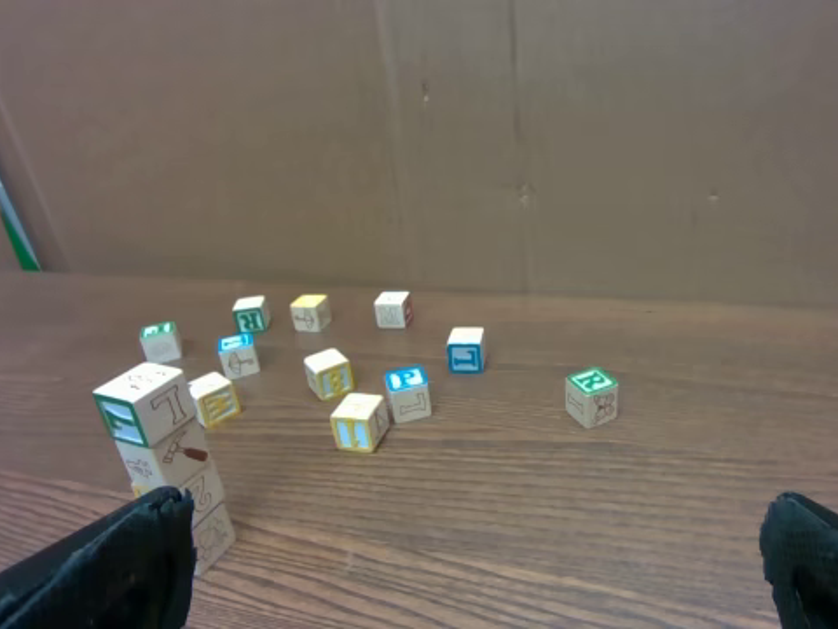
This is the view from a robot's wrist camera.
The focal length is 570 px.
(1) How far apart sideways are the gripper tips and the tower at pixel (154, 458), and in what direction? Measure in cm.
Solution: left 17.3
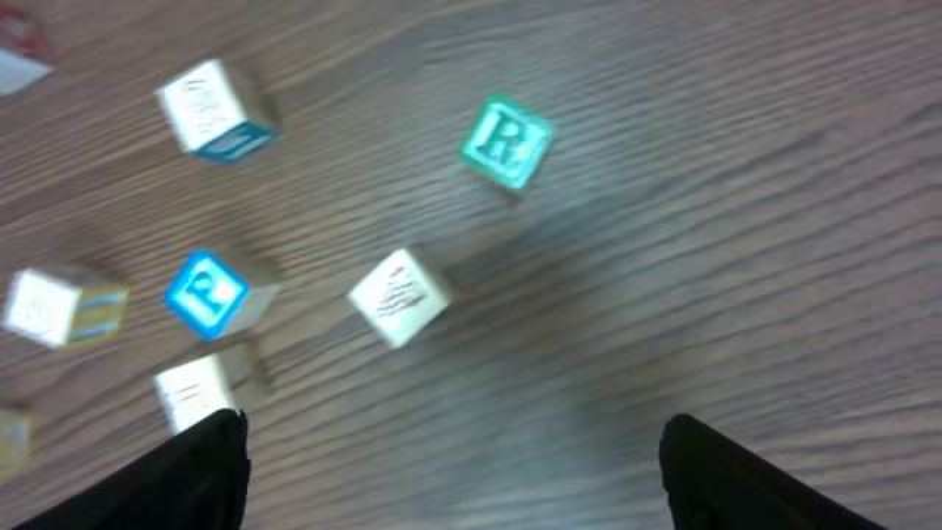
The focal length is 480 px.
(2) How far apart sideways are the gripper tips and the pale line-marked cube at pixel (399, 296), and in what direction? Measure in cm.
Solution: left 2.8
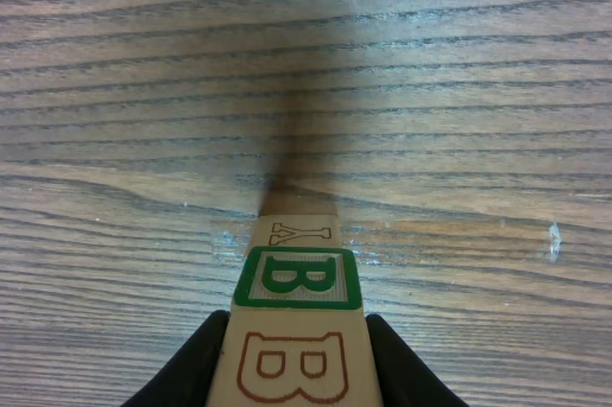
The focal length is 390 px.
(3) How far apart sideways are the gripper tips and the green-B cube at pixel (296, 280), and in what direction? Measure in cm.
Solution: left 0.3
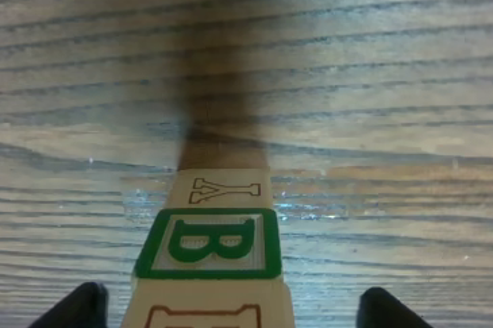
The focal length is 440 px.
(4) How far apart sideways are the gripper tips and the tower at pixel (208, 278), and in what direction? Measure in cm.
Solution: left 0.7
